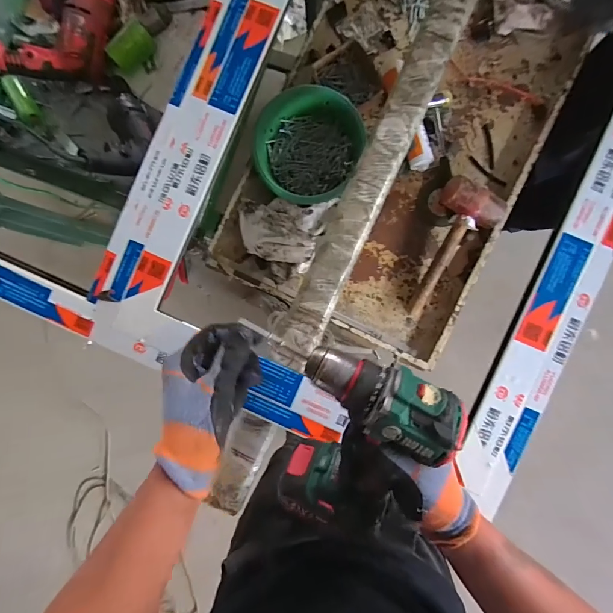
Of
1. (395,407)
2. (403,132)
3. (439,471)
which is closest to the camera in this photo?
(395,407)

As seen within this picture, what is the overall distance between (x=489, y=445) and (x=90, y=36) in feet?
3.206

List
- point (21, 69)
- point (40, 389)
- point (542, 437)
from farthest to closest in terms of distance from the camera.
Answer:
point (40, 389) → point (542, 437) → point (21, 69)

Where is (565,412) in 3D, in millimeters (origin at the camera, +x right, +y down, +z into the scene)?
(1199, 490, 1652)

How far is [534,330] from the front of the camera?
478 mm

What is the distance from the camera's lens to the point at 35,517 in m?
1.939

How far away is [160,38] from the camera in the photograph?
2.358 feet

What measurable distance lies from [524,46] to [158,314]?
36.67 inches

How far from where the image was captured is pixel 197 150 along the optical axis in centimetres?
49.2

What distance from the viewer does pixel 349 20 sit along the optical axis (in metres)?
0.787

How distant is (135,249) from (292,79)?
526 mm

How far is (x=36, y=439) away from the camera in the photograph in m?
2.052

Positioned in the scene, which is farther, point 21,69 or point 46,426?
point 46,426

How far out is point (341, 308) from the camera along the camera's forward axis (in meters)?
0.788

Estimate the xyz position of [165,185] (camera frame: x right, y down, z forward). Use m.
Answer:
(-0.196, -0.168, 0.497)

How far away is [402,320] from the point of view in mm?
779

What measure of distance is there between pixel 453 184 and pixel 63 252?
4.725 ft

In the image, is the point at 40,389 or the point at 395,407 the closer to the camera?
the point at 395,407

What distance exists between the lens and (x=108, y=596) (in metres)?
0.274

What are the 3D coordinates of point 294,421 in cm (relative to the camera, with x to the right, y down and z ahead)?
(-1.7, 15.8, 49.1)

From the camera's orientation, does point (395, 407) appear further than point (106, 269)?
No

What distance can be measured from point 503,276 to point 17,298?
122.4cm

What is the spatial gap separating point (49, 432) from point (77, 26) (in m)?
2.180
